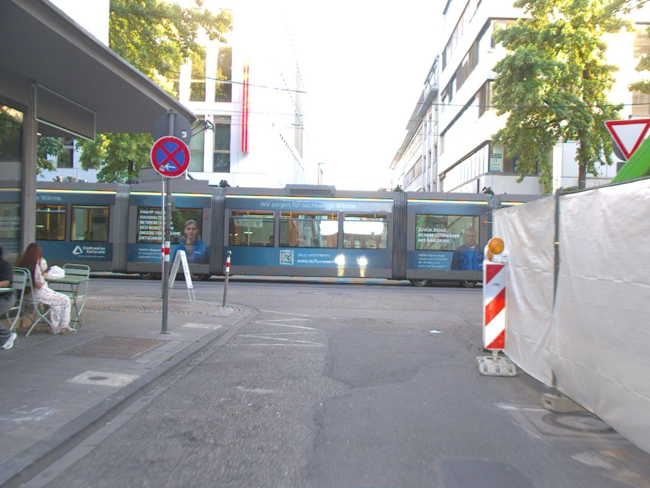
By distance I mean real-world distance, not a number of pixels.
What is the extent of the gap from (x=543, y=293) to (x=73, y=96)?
7.77 m

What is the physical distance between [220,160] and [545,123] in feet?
54.2

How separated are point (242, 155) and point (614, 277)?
3132 centimetres

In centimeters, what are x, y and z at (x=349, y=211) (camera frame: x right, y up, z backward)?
(87, 110, -2447)

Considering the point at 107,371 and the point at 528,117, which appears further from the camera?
the point at 528,117

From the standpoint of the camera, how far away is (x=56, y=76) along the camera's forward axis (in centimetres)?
957

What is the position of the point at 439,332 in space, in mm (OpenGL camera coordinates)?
(2049, -1506, -12104)

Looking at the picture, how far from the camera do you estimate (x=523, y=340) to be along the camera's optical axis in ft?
26.2

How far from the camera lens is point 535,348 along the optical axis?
720 centimetres

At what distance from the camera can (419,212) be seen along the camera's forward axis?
24.4 metres

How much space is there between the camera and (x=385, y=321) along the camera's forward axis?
1350 cm

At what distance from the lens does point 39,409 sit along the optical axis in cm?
604

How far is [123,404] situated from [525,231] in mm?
4656

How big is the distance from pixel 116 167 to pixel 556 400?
28535mm

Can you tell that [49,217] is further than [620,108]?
No

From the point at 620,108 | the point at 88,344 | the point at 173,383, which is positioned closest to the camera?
the point at 173,383

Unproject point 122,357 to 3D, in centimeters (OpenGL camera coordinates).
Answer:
(-250, -134, -858)

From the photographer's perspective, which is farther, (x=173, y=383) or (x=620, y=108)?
(x=620, y=108)

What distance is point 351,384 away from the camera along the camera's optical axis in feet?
24.7

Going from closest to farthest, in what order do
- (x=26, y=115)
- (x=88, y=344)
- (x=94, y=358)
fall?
1. (x=94, y=358)
2. (x=88, y=344)
3. (x=26, y=115)

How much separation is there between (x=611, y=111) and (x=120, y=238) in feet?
70.1

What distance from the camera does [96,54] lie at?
8.74m

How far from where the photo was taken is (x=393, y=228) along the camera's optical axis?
2440 cm
